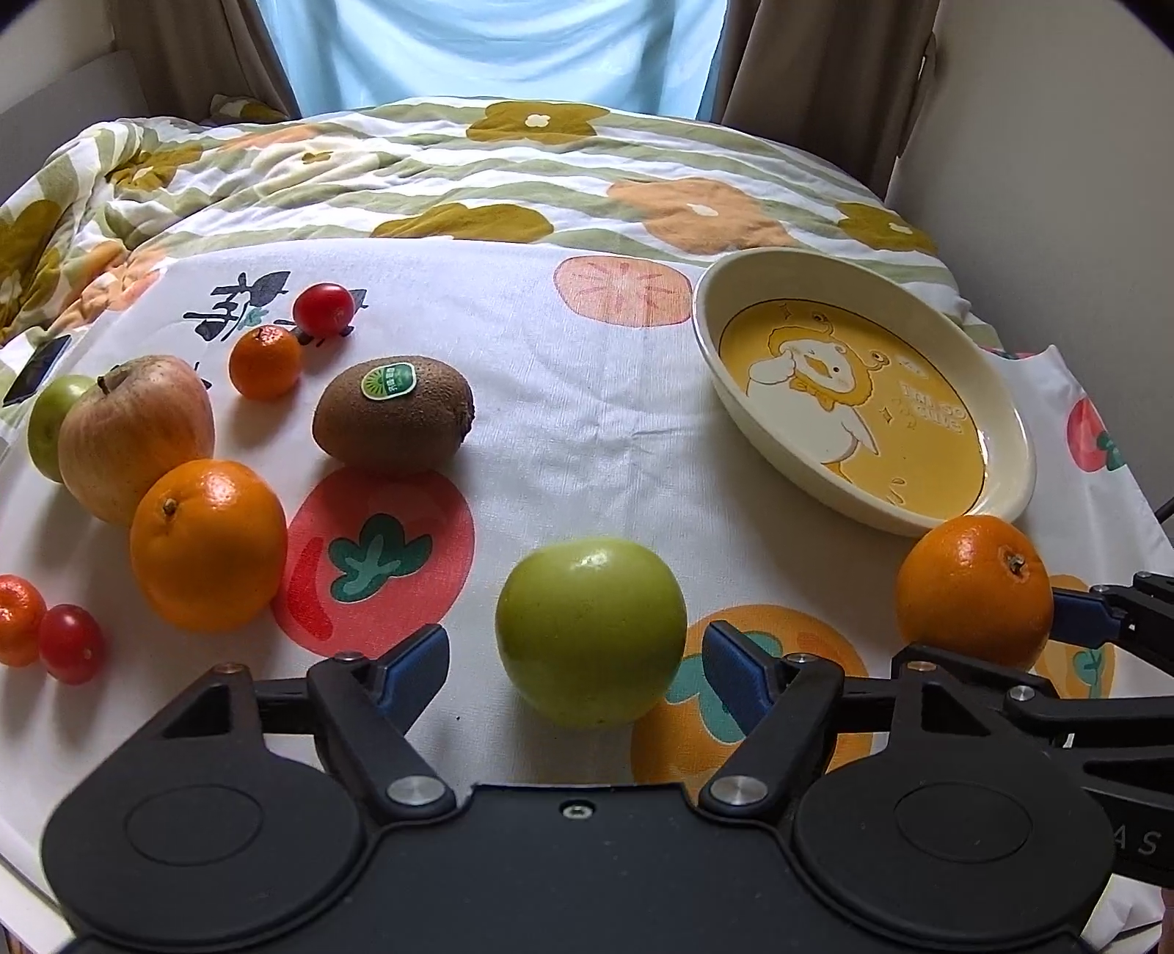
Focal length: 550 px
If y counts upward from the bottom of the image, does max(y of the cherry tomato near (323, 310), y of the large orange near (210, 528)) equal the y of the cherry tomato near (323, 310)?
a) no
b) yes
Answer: b) yes
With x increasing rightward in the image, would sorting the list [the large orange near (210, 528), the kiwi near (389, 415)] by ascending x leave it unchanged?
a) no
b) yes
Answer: b) yes
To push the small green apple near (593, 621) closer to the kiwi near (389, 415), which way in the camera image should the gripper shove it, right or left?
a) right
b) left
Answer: b) left
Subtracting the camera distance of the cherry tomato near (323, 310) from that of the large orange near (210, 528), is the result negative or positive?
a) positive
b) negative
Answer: b) negative
